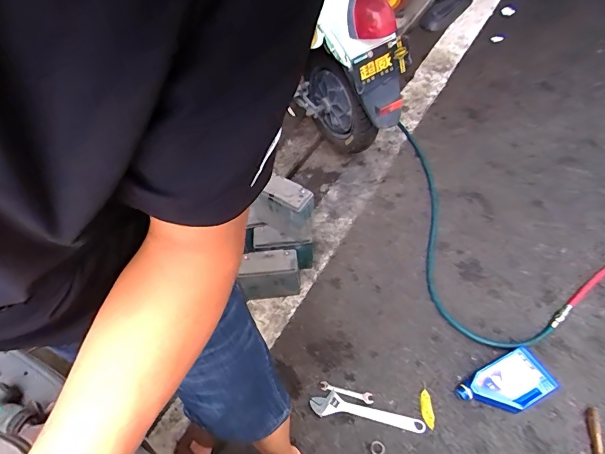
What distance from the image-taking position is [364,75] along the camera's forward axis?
3.701 ft

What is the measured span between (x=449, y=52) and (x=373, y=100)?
90.7 cm

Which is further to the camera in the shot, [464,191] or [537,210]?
[464,191]

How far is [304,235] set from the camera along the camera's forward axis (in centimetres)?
116.2

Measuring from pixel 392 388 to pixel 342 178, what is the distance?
769 mm

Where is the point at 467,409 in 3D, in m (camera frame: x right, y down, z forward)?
(0.423, 0.469, 1.056)

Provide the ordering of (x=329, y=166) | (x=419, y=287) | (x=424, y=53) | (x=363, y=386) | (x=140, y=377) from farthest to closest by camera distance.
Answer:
1. (x=424, y=53)
2. (x=329, y=166)
3. (x=419, y=287)
4. (x=363, y=386)
5. (x=140, y=377)

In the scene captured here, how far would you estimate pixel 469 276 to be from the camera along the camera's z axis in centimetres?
125.2

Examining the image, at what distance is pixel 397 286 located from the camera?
4.148 ft

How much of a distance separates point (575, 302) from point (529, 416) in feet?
1.221

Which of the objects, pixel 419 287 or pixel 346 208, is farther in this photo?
pixel 346 208

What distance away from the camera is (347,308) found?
1.239 metres

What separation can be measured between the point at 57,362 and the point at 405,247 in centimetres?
105.5

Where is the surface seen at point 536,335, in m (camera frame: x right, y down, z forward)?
(0.646, 0.301, 1.152)

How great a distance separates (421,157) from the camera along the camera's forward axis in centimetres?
157.2

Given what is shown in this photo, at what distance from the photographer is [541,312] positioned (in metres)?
1.202

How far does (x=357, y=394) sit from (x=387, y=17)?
0.980 m

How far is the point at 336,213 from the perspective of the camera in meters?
1.435

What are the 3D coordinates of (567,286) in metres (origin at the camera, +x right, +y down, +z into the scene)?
(0.781, 0.175, 1.233)

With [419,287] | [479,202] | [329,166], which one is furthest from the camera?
[329,166]

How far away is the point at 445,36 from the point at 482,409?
1575mm

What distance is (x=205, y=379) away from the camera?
0.515m

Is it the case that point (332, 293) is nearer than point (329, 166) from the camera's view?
Yes
